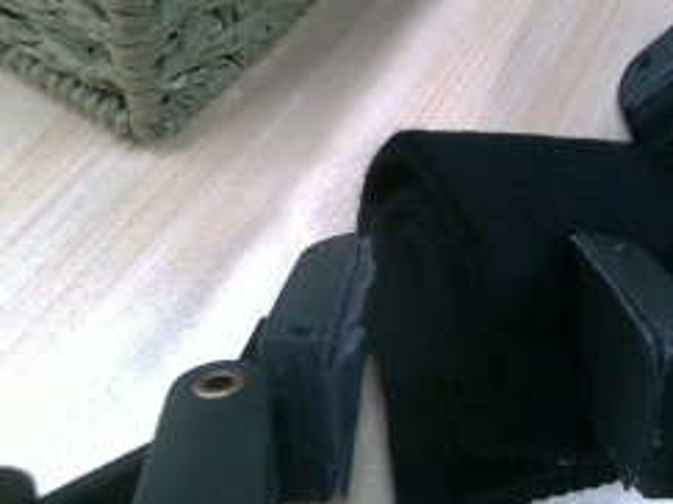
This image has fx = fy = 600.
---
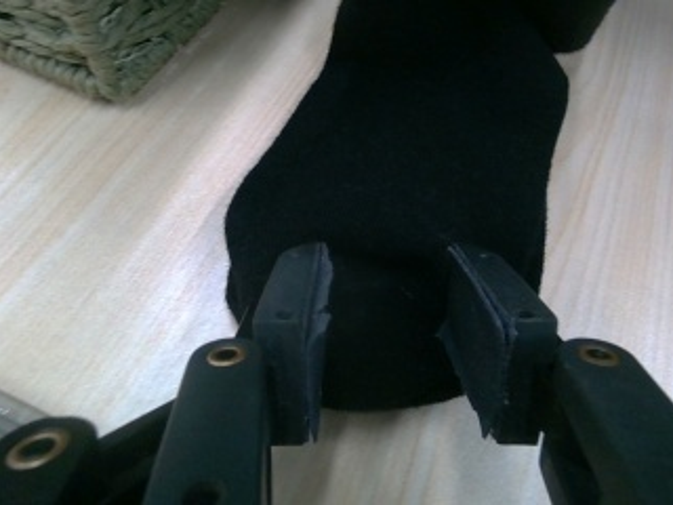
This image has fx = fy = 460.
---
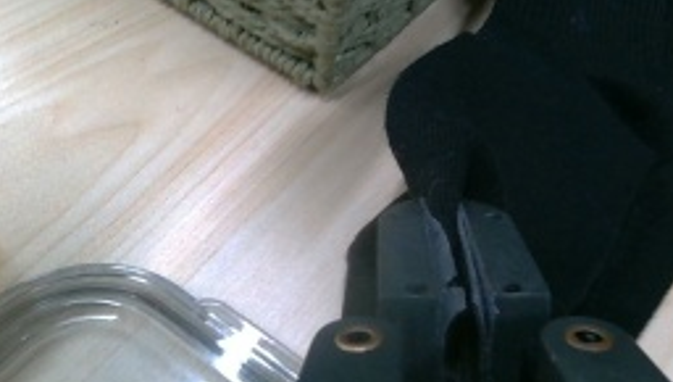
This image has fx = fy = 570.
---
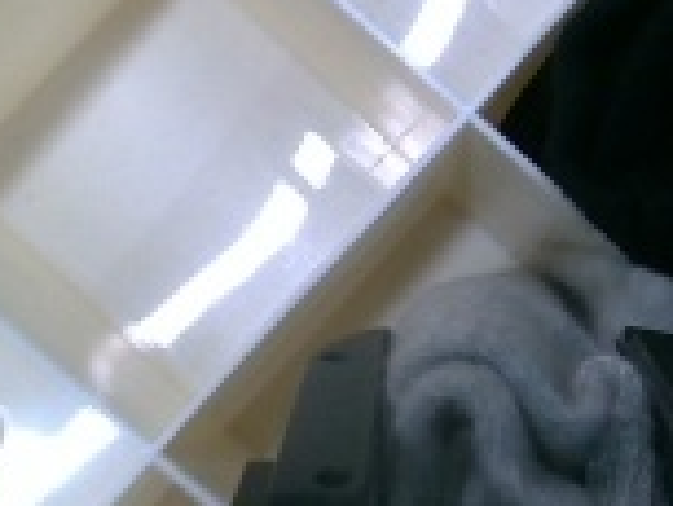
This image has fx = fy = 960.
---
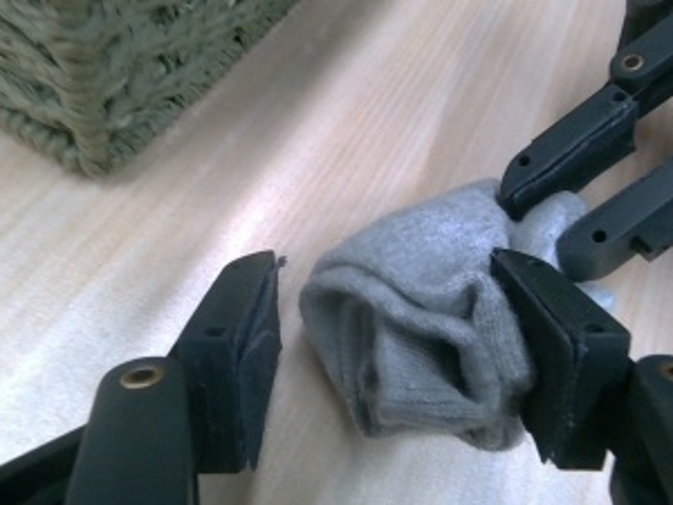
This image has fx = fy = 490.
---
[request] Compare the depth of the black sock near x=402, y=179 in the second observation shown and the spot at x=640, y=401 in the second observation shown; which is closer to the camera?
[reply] the spot at x=640, y=401 in the second observation shown
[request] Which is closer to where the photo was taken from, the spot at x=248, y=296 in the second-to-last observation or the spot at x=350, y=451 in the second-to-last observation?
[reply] the spot at x=350, y=451 in the second-to-last observation
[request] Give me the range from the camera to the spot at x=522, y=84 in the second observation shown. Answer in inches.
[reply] 6.0 inches
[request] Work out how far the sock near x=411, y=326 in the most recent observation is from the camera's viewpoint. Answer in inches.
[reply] 3.2 inches
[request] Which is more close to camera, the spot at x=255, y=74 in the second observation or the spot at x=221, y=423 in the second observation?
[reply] the spot at x=221, y=423 in the second observation
